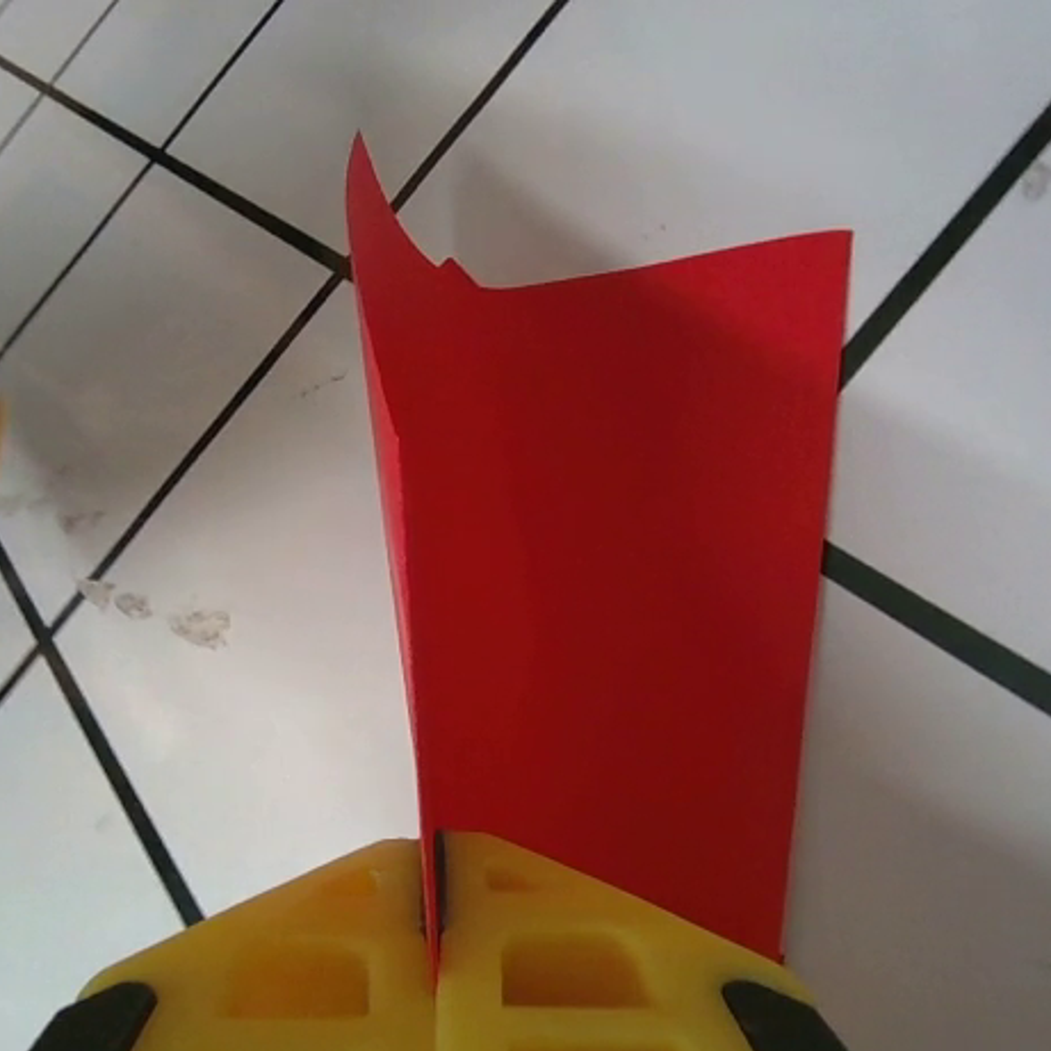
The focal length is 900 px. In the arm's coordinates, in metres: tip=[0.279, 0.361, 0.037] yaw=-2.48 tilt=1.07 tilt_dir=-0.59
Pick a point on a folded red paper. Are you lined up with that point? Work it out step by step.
Folded red paper: pixel (600, 568)
Going straight down, the gripper lands at: (541, 919)
Gap right in the image ≈ 0.014 m
Gap up in the image ≈ 0.045 m
Image right, in the arm's axes = (cos(yaw), sin(yaw)) = (cos(-2.48), sin(-2.48)) = (-0.789, -0.614)
Image up, in the arm's axes = (-sin(yaw), cos(yaw)) = (0.614, -0.789)
Move = gap right · image right + gap up · image up = 0.014 · (-0.789, -0.614) + 0.045 · (0.614, -0.789) = (0.017, -0.044) m
New position = tip + move = (0.279, 0.361) + (0.017, -0.044) = (0.296, 0.317) m
Distance to move = √(0.017² + (-0.044)²) = 0.047 m
Lined up (within 0.02 m)? 0.047 ≥ 0.02, so no
